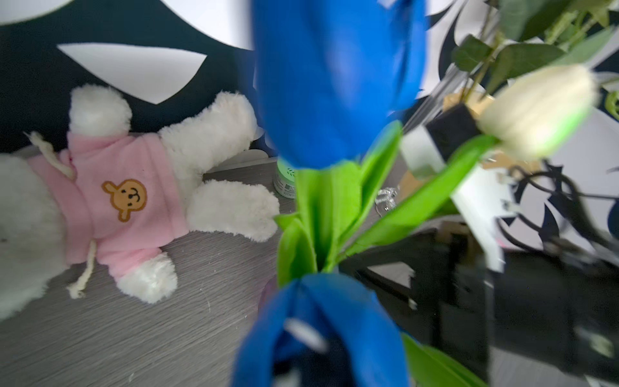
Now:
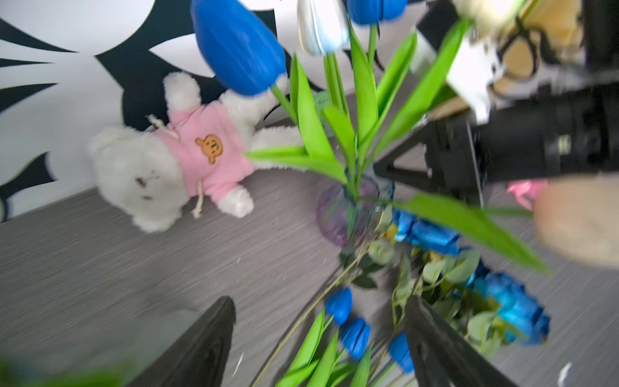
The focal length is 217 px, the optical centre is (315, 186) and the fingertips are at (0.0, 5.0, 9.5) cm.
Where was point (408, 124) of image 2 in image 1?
[397, 234]
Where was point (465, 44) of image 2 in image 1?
[479, 165]
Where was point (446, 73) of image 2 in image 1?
[453, 189]
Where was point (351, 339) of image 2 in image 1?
out of view
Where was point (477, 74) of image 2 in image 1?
[487, 203]
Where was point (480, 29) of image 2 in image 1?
[498, 152]
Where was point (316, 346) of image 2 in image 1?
out of view
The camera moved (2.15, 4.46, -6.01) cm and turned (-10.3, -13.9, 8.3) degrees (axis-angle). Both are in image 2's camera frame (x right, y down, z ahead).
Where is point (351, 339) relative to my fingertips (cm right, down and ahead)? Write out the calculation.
In image 1: out of view, so can't triangulate
Estimated depth ≈ 28.0 cm
Right of the camera ≈ 4.7 cm
Down from the camera ≈ 18.5 cm
Offset = (right, down, depth) − fingertips = (4.7, 18.5, 28.0) − (0.0, 5.0, 9.5) = (4.7, 13.5, 18.5) cm
Would closing now pinch that exact spot? no
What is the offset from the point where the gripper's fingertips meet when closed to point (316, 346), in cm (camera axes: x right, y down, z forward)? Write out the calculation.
In image 1: out of view, so can't triangulate
Estimated depth ≈ 28.7 cm
Right of the camera ≈ 0.2 cm
Down from the camera ≈ 19.9 cm
Offset = (right, down, depth) − fingertips = (0.2, 19.9, 28.7) − (0.0, 5.0, 9.5) = (0.2, 14.9, 19.2) cm
Would closing now pinch that exact spot? no
